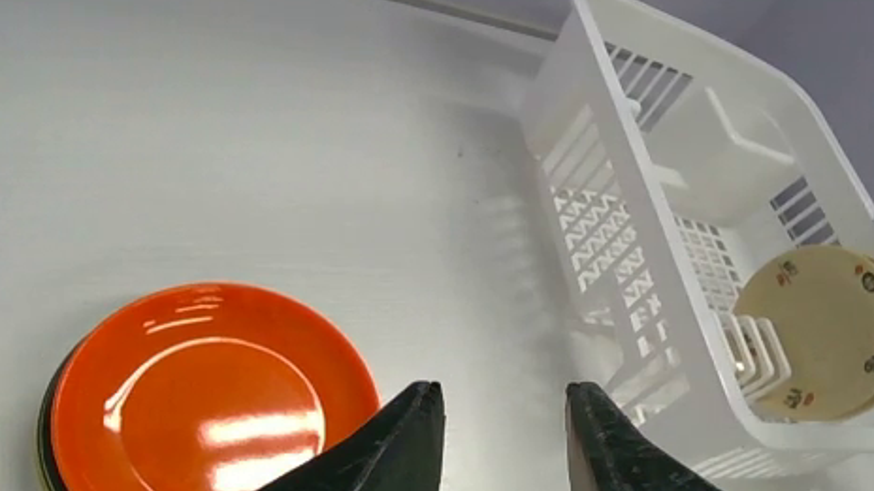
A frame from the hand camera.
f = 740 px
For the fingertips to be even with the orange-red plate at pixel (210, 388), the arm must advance 12.7 centimeters.
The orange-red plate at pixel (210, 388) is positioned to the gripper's left.
